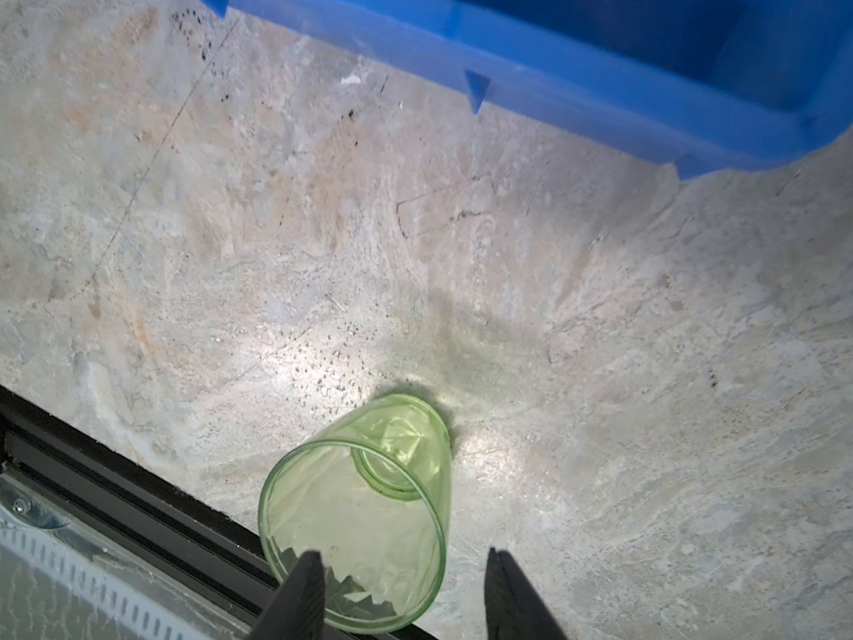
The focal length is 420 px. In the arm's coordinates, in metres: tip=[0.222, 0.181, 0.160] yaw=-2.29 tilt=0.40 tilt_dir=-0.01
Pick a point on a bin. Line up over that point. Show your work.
Bin: pixel (595, 87)
Where the gripper would land: (468, 382)
Offset right in the picture ≈ 0.043 m
Offset up in the picture ≈ 0.109 m
Picture right, in the arm's axes = (cos(yaw), sin(yaw)) = (cos(-2.29), sin(-2.29)) = (-0.659, -0.752)
Picture up, in the arm's axes = (-sin(yaw), cos(yaw)) = (0.752, -0.659)
Move = offset right · picture right + offset up · picture up = 0.043 · (-0.659, -0.752) + 0.109 · (0.752, -0.659) = (0.054, -0.104) m
Goal = tip + move = (0.222, 0.181) + (0.054, -0.104) = (0.276, 0.077) m
Distance to move = √(0.054² + (-0.104)²) = 0.117 m
Lined up before moving (within 0.02 m)? 0.117 ≥ 0.02, so no
